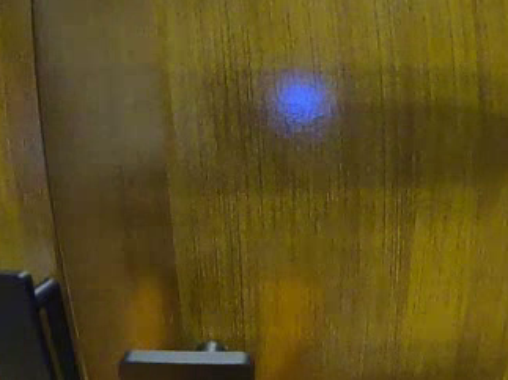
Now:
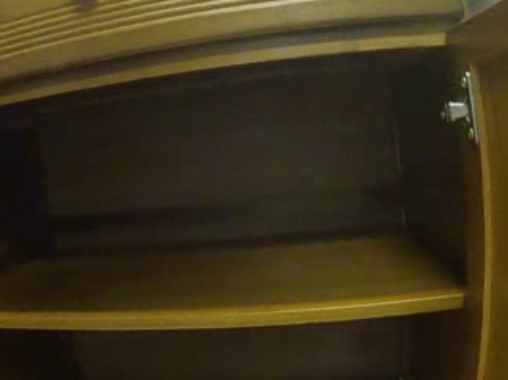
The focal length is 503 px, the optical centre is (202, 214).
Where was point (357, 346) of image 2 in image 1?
hidden
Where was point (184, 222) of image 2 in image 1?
hidden
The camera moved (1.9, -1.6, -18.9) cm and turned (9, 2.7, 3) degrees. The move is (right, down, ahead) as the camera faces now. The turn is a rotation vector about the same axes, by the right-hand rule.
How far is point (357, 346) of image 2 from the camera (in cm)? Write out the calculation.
Same point in image 1: hidden, so can't triangulate
Depth ≈ 78.3 cm
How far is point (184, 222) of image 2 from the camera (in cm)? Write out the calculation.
Same point in image 1: hidden, so can't triangulate
Depth ≈ 79.0 cm
